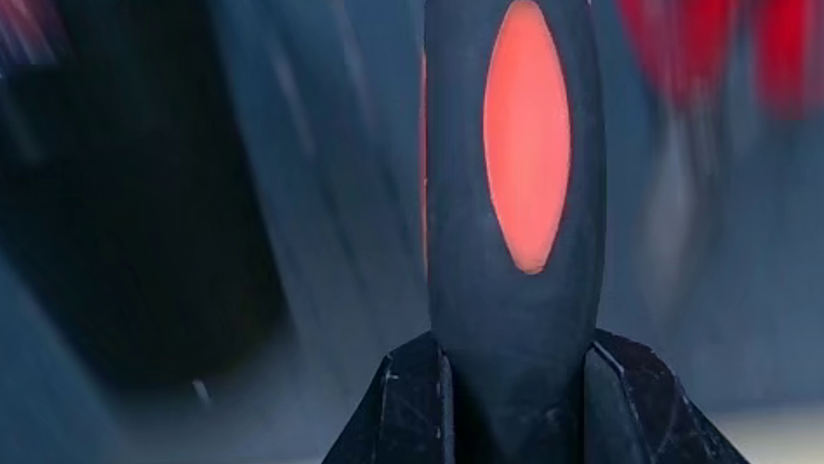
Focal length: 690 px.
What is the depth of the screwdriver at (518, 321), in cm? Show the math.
Actual size: about 2.0 cm
Edge pixels: (432, 323), (596, 320)
Size in the image = sqrt((596 - 432)^2 + (323 - 320)^2) = 164 px
Distance from the camera = focal length * actual size / size in the image = 690 * 2.0 / 164 = 8.4 cm
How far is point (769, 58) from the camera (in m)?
0.24
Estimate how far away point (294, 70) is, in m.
0.24
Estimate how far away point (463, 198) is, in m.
0.09
